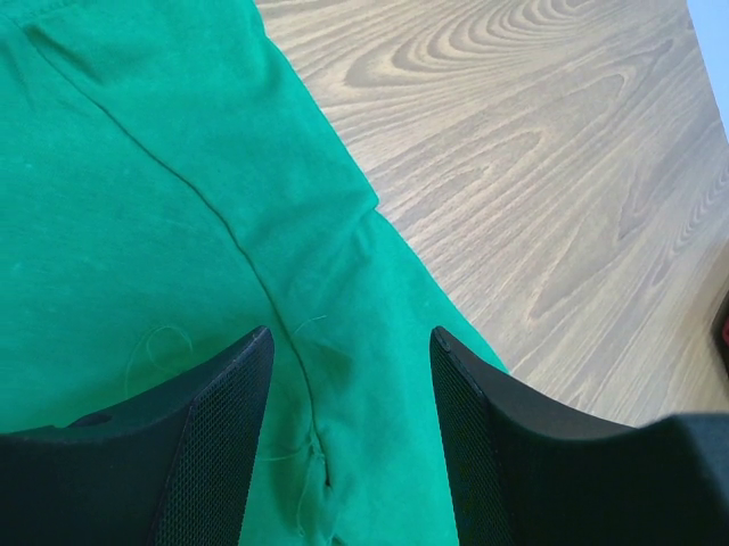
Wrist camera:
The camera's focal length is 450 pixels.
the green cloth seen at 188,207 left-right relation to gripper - left
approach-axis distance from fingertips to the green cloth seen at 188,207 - 4.3 centimetres
